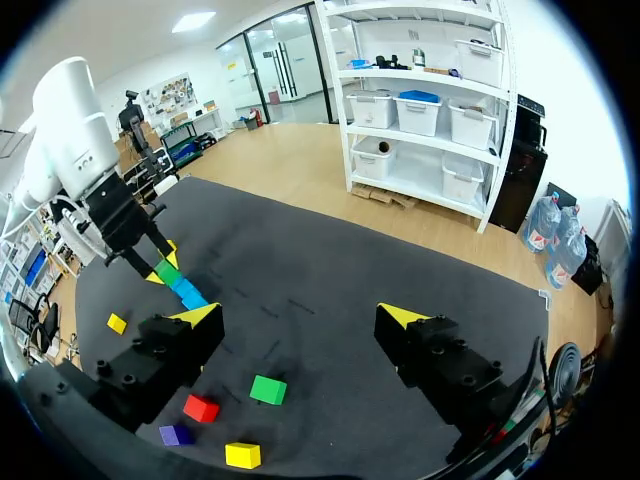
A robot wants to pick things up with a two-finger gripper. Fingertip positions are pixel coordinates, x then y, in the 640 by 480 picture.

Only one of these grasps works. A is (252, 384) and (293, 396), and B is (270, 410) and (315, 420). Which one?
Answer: A

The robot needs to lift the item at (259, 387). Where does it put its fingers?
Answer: [[244, 385], [302, 393]]

